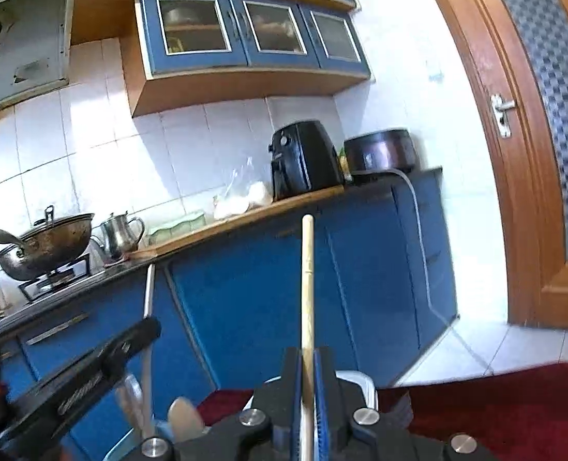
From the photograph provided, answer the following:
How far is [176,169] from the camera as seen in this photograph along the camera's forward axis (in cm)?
120.5

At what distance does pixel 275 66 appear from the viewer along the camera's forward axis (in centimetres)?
112.6

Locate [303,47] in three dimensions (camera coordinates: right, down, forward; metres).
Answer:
(0.069, -0.796, 1.208)

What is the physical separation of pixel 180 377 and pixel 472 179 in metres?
1.364

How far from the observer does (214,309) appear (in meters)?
0.723

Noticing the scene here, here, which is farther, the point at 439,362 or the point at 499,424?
the point at 439,362

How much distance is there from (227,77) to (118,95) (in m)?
0.449

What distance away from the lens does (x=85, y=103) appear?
99.2 centimetres

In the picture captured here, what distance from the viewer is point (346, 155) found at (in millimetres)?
1430

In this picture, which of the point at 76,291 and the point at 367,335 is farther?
the point at 367,335

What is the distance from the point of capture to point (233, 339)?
74.2 cm

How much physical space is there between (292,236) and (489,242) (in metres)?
0.987

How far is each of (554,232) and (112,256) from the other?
1663 millimetres

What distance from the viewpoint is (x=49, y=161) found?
2.998 ft

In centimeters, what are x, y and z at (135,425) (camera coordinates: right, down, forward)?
(-12.1, 14.7, 19.5)

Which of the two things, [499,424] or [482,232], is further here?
[482,232]

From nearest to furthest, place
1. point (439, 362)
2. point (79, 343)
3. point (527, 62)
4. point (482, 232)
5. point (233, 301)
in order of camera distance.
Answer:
point (79, 343)
point (233, 301)
point (527, 62)
point (439, 362)
point (482, 232)

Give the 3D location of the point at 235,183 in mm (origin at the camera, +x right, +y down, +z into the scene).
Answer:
(-171, -168, 1112)

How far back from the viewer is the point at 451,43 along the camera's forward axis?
3.584 ft

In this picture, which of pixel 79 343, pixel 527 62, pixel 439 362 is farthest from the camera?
pixel 439 362

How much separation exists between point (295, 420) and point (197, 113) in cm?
136.6

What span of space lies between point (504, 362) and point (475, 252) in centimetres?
53.9

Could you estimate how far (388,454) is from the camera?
0.058 m
